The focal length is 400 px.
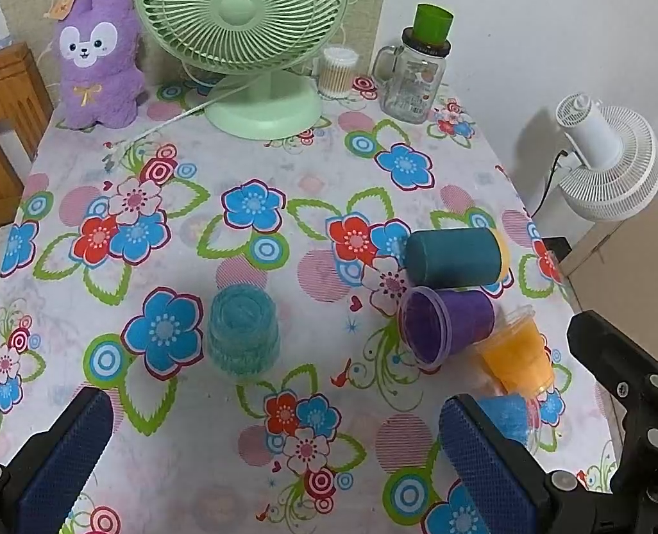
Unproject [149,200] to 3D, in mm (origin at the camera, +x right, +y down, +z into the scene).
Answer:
(-216, -82, 438)

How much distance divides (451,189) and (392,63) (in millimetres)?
239

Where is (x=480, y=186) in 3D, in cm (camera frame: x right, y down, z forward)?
(22.4, -11.7, 54.0)

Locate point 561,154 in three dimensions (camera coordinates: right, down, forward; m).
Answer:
(0.507, -0.240, 0.717)

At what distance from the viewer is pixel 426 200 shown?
0.502 m

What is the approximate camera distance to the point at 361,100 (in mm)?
603

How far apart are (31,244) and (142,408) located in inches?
10.17

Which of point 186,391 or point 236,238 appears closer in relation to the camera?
point 186,391

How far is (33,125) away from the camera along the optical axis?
48.9cm

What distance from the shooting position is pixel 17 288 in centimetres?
34.7

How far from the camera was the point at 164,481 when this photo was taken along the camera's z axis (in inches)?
11.25

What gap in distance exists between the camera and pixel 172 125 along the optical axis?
51.4cm

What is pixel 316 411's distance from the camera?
0.344m

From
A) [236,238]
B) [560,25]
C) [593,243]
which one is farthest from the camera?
[593,243]

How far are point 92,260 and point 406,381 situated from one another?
362mm

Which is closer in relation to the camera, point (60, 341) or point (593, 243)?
point (60, 341)

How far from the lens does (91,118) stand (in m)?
0.473

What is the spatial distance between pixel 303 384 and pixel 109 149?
41.1 centimetres

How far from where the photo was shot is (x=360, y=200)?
0.483 meters

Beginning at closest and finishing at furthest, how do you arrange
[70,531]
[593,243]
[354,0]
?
[70,531] < [354,0] < [593,243]

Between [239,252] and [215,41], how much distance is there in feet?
0.761

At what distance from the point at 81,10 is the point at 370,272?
1.716 ft

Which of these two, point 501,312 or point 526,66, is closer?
point 501,312
